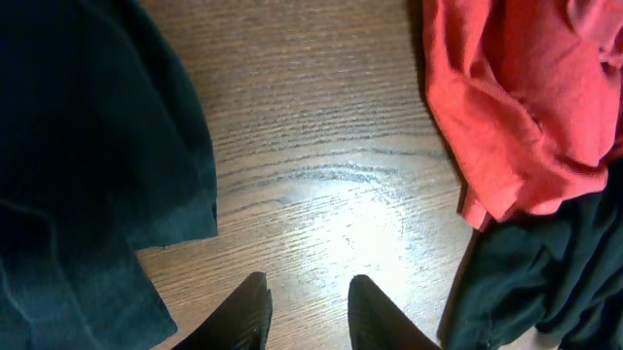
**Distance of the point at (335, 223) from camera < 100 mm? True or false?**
false

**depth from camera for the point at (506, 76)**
13.7 cm

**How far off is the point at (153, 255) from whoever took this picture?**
13.9 cm

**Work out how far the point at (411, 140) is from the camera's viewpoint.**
16.5 cm

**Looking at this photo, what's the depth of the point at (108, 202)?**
11.7 cm

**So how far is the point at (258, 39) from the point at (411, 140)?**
9.1 cm

